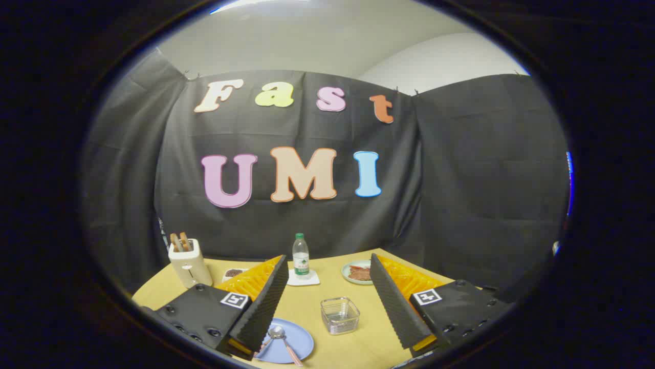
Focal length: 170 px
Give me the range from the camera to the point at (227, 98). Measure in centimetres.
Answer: 65.5 cm.
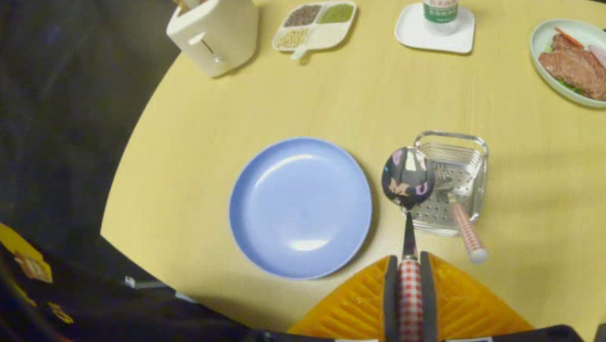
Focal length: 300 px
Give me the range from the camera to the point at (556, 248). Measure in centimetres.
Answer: 24.6 cm.
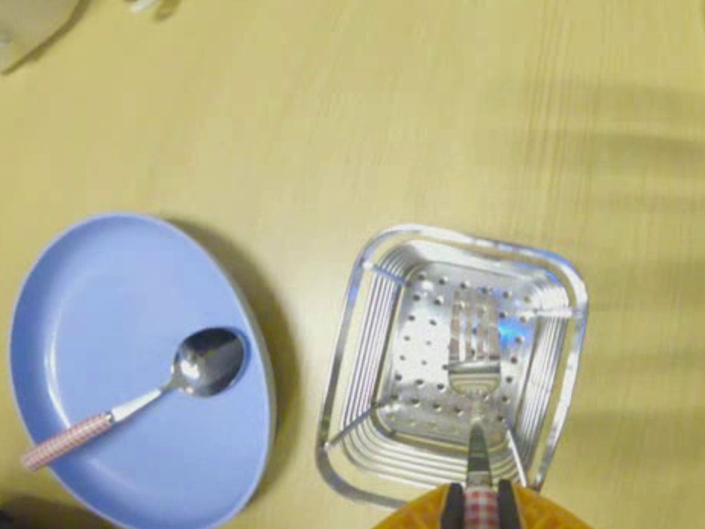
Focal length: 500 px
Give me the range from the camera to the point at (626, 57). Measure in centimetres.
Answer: 24.2 cm.
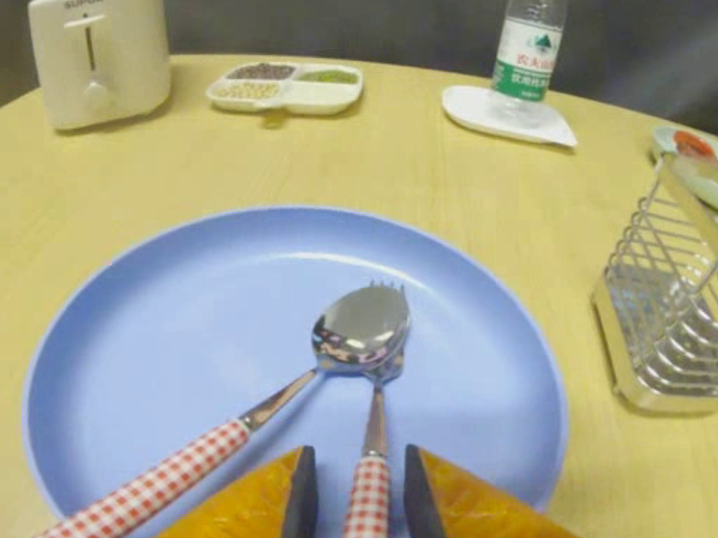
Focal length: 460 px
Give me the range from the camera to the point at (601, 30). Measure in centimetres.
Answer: 53.1 cm.
